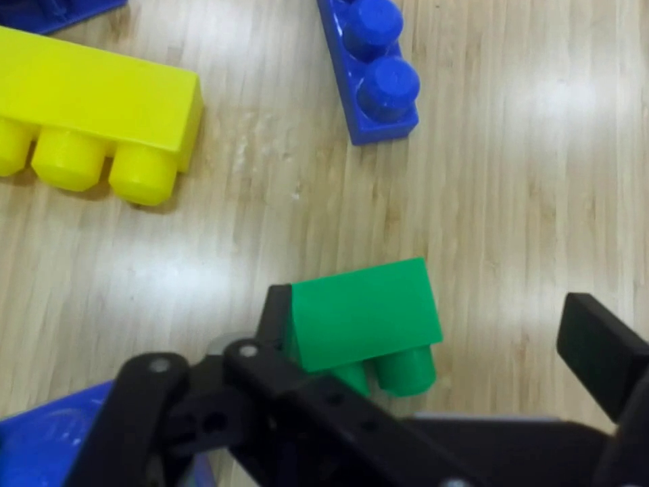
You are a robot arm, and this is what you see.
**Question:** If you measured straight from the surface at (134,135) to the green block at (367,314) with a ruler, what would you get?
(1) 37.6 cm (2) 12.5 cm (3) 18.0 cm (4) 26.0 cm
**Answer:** (2)

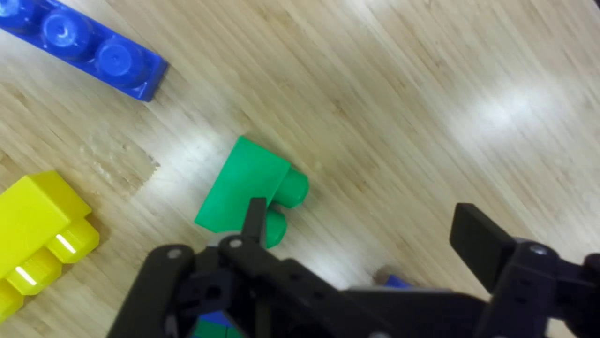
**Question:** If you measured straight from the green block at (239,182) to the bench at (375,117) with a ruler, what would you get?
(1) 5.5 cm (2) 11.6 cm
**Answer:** (2)

